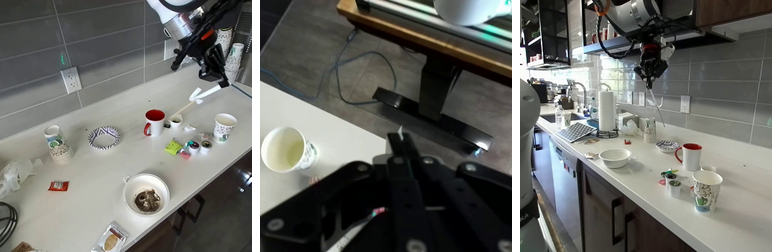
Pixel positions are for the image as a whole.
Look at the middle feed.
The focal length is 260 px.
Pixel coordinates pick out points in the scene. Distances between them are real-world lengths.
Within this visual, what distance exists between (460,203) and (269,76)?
173.2 centimetres

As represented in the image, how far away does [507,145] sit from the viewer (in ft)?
4.560

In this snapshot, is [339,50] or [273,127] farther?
[339,50]

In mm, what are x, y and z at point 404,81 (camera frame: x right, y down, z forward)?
(106, -257, 1521)

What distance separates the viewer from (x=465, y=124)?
4.249 feet

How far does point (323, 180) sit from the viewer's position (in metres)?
0.108

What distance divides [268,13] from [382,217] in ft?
6.534

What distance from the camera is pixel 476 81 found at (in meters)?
1.487

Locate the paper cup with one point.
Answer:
(308, 157)

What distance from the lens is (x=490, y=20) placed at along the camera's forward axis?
1.956 ft

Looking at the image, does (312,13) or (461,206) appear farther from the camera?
(312,13)

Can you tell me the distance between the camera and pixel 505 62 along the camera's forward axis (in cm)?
60.2

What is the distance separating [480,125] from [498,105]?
0.467 ft

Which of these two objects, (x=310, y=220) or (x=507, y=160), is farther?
(x=507, y=160)

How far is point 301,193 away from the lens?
9.9 cm

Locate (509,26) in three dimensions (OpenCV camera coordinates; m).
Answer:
(0.259, -0.212, 0.590)

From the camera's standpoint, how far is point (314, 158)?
0.527 metres

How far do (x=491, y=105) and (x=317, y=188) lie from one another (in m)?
1.468
